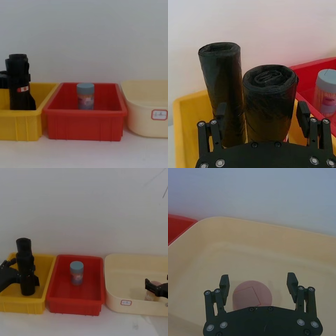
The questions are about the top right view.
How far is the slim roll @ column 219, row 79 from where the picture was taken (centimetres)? 19.4 centimetres from the camera.
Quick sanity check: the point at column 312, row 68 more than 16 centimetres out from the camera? Yes.
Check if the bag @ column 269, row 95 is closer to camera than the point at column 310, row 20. Yes.
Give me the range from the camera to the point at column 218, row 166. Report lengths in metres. 0.103 metres from the camera.
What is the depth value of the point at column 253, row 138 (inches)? Depth: 6.8 inches.
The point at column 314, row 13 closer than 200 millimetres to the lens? No.
